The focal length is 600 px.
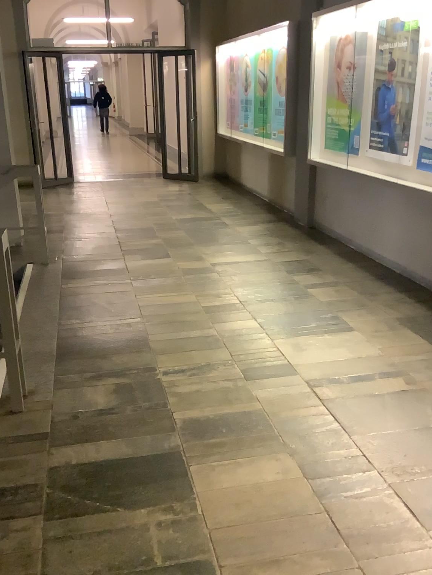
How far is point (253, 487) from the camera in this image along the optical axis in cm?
240

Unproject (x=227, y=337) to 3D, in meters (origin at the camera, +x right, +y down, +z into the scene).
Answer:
(0.08, 0.32, 3.89)

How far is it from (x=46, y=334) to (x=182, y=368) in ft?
3.49

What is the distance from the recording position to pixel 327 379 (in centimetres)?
330

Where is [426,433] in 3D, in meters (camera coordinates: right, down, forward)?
(0.96, 0.66, 2.75)

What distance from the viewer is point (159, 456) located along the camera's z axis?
2.62m

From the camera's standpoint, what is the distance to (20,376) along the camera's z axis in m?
3.31

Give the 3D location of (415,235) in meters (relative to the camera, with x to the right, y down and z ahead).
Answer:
(1.54, -0.40, 4.69)

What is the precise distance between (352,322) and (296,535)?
2141mm

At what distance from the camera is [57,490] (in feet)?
7.81

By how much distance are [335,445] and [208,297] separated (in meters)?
2.10

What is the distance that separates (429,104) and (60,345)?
309cm

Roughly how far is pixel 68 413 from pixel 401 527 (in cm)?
163

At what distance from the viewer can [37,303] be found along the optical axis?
4.55 meters

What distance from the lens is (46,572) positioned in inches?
77.6

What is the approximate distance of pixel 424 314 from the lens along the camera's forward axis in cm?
425

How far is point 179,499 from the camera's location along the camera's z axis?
91.9 inches
